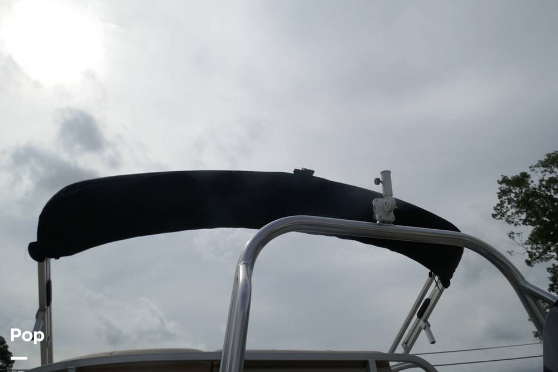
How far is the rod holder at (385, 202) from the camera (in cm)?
125.0
